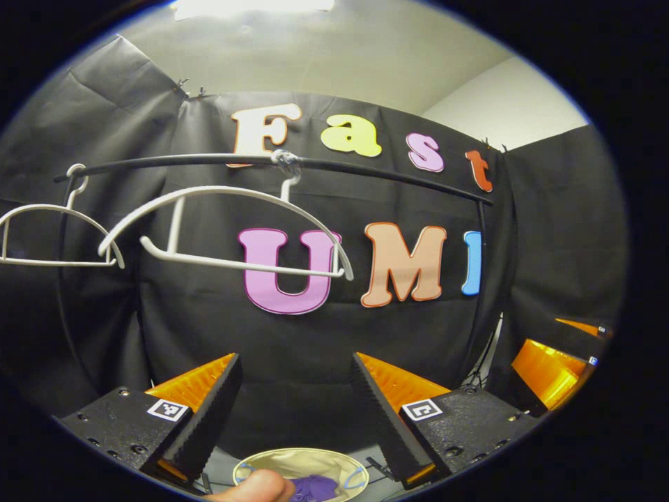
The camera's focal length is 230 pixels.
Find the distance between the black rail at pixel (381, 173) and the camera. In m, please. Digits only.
0.337
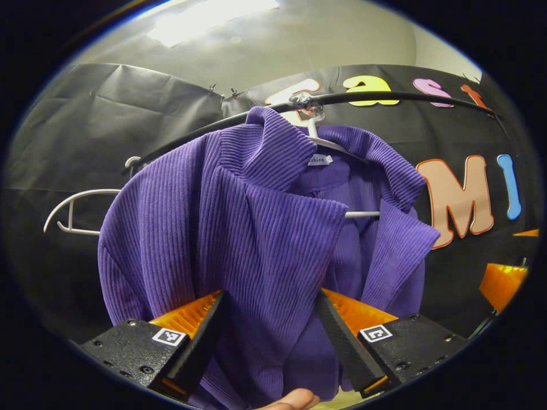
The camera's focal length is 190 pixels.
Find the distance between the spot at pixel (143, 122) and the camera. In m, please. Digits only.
0.457
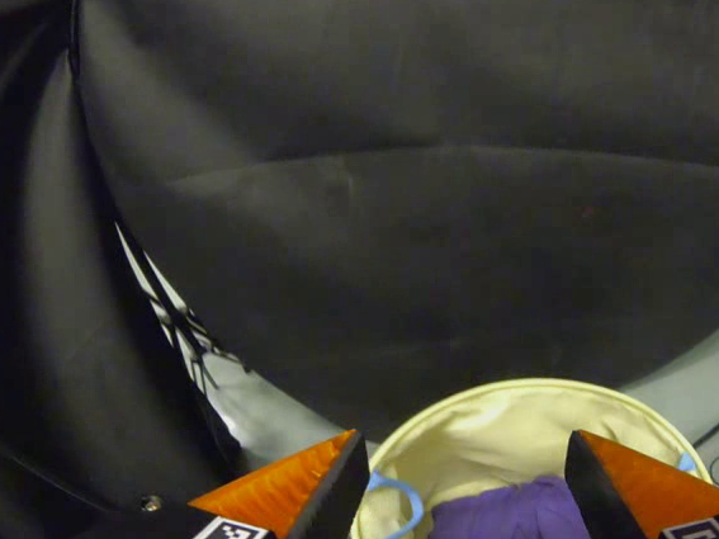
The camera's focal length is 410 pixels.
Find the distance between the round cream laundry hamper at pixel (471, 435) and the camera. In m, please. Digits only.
0.422
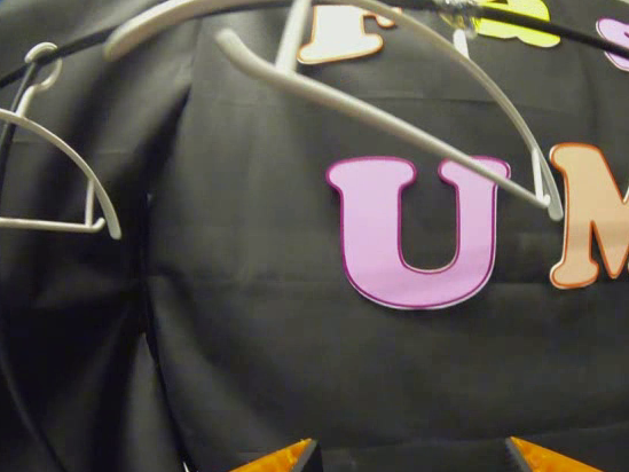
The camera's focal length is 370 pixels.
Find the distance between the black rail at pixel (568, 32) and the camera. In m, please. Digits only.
0.222
